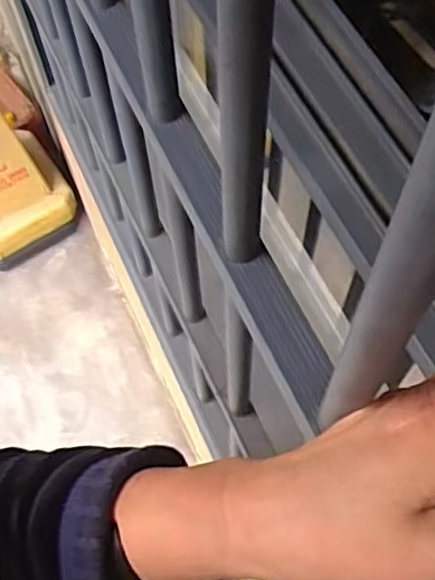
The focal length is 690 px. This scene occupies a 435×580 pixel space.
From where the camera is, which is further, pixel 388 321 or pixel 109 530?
pixel 109 530

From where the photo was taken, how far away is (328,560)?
9.63 inches

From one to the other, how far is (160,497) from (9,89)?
70.14 inches

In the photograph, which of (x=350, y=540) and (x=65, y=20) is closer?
(x=350, y=540)

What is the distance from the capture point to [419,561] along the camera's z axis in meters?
0.240

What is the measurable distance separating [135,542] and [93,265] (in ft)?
4.705

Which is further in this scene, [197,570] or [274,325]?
[274,325]

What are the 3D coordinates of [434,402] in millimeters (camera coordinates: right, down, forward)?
(80, 42, 255)

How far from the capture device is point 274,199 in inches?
39.59

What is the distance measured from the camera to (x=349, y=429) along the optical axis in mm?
268

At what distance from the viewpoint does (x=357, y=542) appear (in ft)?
0.794

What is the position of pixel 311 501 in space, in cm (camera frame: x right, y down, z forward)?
(3.4, 7.7, 25.1)

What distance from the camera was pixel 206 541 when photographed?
265mm

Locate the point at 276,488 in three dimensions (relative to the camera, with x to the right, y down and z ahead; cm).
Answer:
(2.3, 7.6, 26.1)

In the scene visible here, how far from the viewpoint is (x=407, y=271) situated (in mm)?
175

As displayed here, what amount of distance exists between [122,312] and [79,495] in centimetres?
135.5

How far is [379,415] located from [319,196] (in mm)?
223

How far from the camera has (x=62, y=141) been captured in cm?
164.0

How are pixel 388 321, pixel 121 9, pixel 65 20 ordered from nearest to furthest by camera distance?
1. pixel 388 321
2. pixel 121 9
3. pixel 65 20

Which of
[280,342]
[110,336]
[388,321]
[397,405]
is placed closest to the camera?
[388,321]

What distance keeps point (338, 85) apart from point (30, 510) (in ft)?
1.150

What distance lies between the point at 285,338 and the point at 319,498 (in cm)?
11.2

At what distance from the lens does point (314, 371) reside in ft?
1.109
